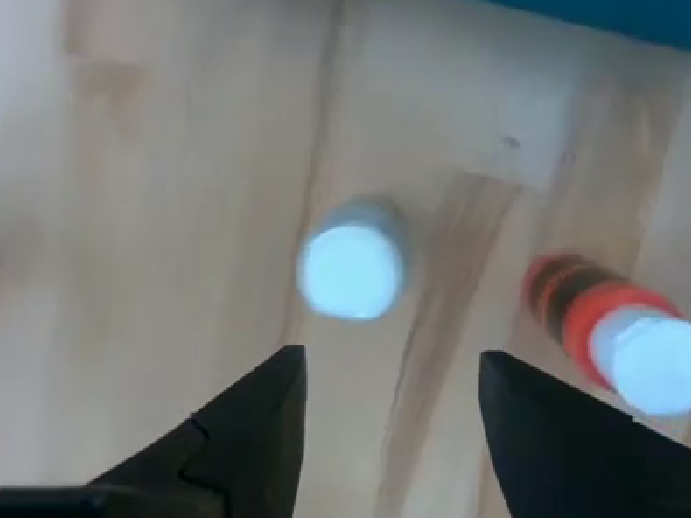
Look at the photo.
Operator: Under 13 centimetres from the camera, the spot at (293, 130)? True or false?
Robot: False
